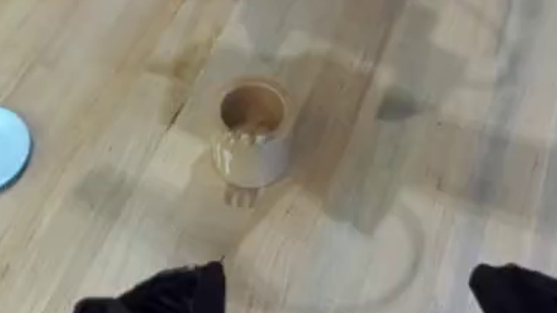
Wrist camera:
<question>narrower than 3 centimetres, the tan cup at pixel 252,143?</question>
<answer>no</answer>
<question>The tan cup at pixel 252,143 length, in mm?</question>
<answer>76 millimetres</answer>
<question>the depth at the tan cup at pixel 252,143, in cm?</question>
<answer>35.5 centimetres</answer>
